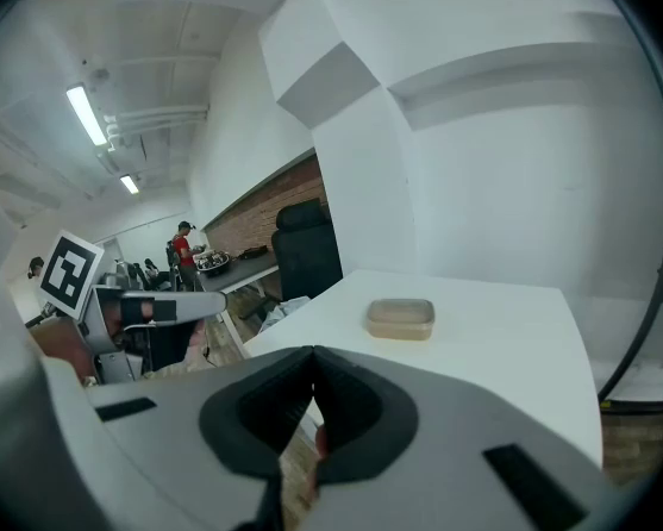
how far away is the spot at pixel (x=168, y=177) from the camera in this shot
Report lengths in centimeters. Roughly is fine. 324
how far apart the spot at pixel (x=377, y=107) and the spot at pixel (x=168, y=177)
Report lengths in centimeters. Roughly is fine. 541
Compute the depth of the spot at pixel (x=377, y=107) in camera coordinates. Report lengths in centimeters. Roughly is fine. 51
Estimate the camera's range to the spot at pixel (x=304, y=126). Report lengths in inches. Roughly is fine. 32
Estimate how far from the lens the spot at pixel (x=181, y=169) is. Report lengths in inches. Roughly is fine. 126
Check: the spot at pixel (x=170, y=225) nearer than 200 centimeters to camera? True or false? false
